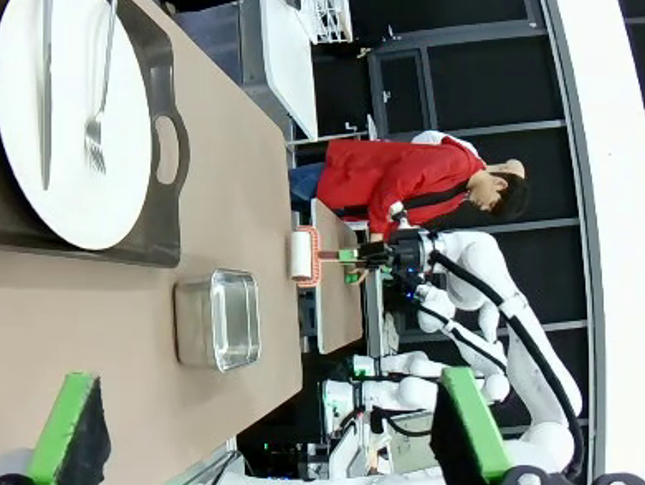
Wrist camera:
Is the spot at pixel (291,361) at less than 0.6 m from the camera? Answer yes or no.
No
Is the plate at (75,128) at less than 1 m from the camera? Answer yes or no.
Yes
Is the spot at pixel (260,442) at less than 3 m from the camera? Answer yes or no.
Yes
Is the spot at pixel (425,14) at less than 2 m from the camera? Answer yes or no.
No
